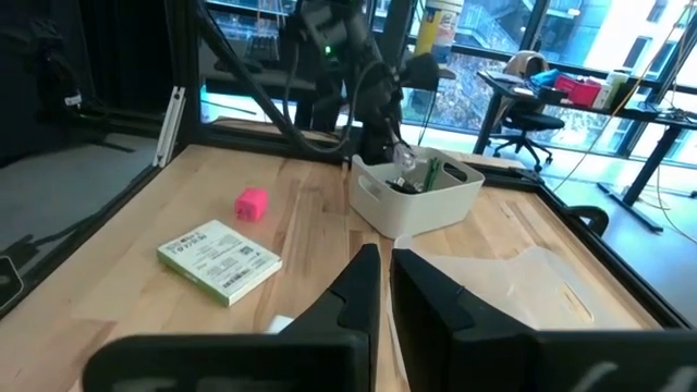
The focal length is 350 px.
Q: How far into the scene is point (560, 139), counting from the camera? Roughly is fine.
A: 378 centimeters
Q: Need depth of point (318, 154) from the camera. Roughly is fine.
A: 72 centimeters
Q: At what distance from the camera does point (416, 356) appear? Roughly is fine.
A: 8 centimeters
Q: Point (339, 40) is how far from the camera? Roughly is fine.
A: 43 centimeters
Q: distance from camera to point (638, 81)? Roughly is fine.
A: 227 centimeters
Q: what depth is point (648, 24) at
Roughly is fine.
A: 335 centimeters
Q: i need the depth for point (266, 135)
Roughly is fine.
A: 74 centimeters
